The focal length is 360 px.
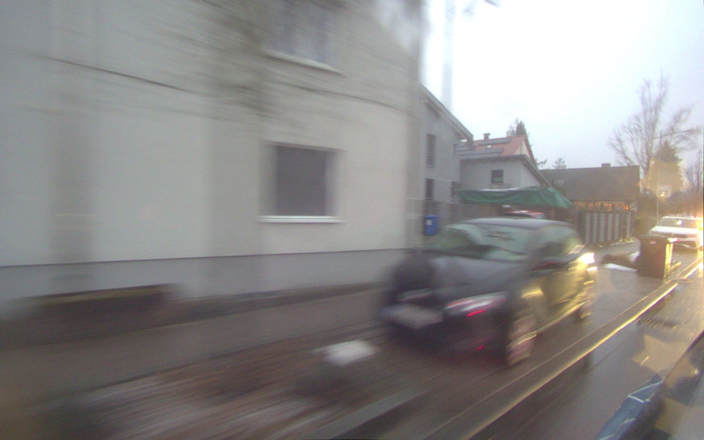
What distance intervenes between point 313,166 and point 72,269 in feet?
13.0

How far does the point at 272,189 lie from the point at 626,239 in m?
23.0

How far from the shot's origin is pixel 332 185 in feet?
23.2

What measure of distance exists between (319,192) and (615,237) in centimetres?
1902

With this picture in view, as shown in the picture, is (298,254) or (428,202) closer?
(298,254)

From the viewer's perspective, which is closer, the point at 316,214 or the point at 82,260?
the point at 82,260

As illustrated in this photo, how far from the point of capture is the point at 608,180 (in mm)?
47687

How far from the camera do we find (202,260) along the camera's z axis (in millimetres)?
5775

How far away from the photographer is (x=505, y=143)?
40.6m

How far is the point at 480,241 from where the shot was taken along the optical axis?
585 cm

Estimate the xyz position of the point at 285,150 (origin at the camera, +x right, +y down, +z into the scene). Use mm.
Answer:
(-1118, -1141, 6557)

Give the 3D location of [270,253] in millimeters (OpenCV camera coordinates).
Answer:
(-1342, 637, 6348)

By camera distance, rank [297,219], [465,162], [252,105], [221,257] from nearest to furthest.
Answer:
1. [252,105]
2. [221,257]
3. [297,219]
4. [465,162]

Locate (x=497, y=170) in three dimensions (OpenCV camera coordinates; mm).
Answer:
(11384, -3324, 27587)

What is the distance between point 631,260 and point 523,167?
16174 millimetres

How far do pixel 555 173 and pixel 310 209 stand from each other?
56.5 m

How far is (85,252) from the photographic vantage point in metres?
4.99

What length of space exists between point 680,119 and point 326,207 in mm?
11292

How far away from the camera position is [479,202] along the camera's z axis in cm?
1865

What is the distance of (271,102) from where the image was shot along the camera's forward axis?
2.40 m

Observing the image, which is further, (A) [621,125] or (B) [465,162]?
(B) [465,162]

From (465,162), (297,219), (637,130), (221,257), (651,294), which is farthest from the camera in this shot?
(465,162)

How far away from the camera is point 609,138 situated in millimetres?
12839
